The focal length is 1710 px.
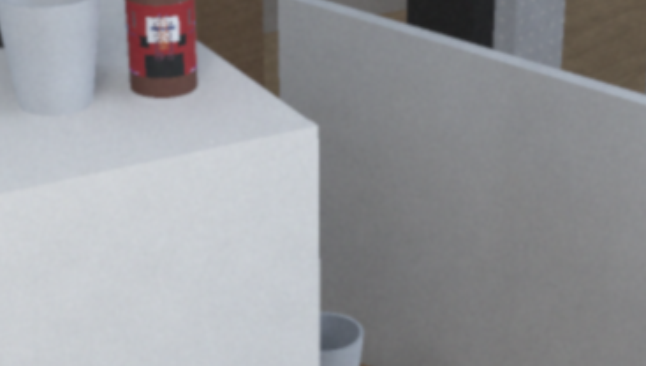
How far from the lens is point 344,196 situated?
1936 millimetres

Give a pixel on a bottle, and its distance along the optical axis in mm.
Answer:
(161, 16), 1199 mm

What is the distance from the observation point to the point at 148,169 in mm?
1125

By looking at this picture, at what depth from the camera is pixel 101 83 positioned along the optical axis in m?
1.250

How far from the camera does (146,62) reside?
47.82 inches

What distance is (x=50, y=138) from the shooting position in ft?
3.807

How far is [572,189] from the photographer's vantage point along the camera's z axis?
5.599 feet

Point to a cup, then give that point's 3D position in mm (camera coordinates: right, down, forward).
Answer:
(50, 39), at (-182, -96, 1164)

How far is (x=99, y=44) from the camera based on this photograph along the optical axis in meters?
1.323
